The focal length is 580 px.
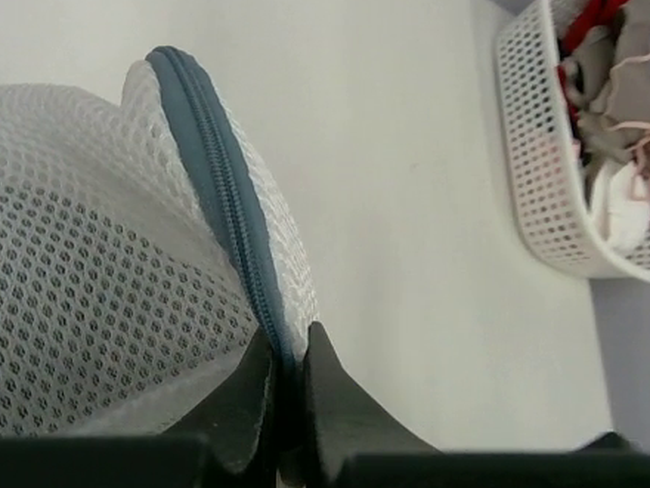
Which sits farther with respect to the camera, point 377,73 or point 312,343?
point 377,73

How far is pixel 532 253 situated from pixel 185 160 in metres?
0.570

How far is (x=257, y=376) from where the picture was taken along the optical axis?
105mm

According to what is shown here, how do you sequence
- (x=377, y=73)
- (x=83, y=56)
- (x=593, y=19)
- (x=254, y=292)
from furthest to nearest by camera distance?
(x=593, y=19) > (x=377, y=73) > (x=83, y=56) > (x=254, y=292)

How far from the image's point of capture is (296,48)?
50.9cm

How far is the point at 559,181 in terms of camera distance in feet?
1.913

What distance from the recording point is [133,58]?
0.405 m

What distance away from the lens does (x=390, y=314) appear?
48.8 centimetres

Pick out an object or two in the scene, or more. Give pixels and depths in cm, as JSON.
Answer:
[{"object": "laundry bag", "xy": [39, 262], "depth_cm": 15.9}, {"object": "white basket", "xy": [547, 190], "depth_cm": 59.7}]

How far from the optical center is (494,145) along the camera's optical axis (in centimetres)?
65.7

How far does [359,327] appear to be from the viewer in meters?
0.462

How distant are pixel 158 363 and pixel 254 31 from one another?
38.8cm

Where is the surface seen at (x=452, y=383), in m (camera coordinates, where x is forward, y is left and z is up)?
(0.510, -0.112, -0.123)

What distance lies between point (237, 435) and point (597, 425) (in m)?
0.656

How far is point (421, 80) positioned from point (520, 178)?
0.148 metres

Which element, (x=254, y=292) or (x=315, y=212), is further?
(x=315, y=212)

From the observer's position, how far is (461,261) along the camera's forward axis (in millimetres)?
566

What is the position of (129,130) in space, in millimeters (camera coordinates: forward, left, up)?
(153, 52, 30)
